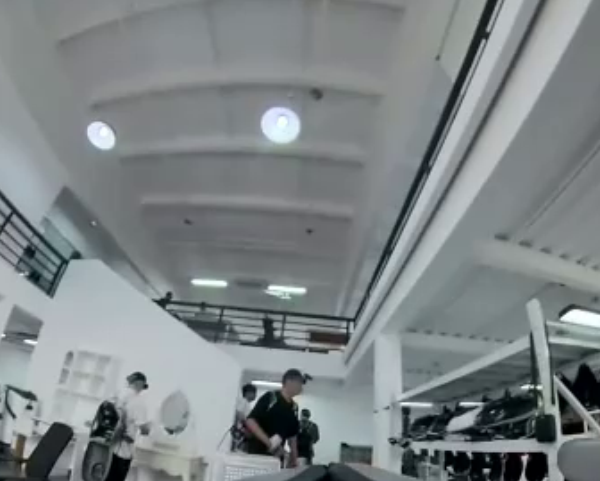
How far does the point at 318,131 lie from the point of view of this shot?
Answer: 14.3 feet.
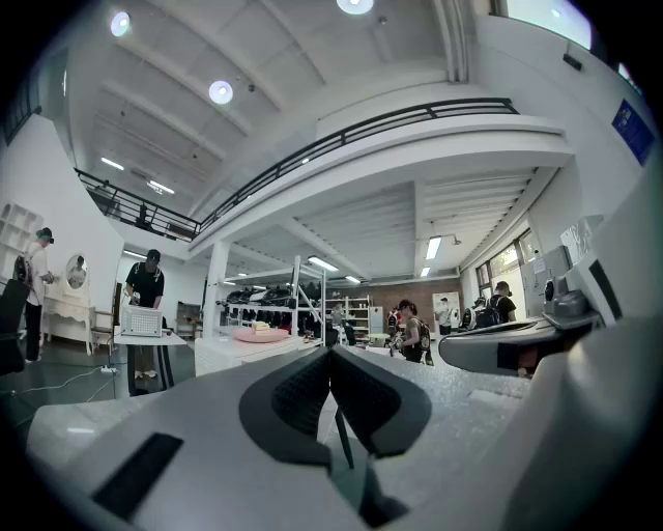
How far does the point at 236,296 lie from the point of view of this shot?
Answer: 7.1 feet.
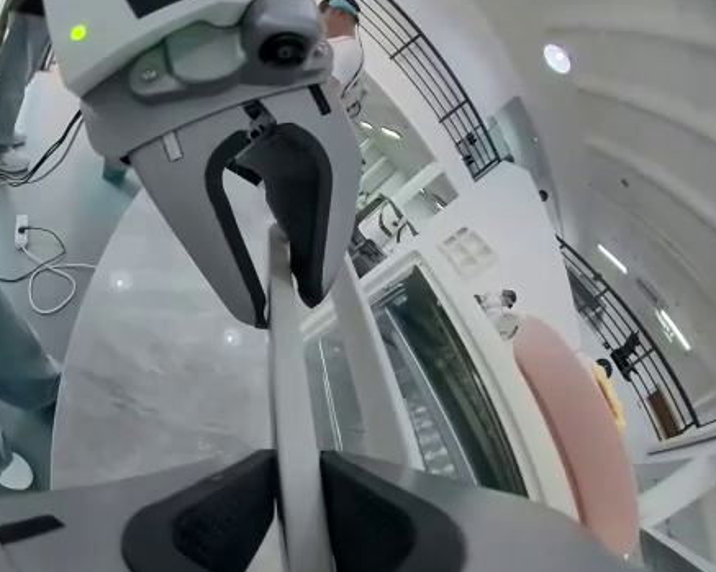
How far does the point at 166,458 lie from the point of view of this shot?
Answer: 0.5 feet.
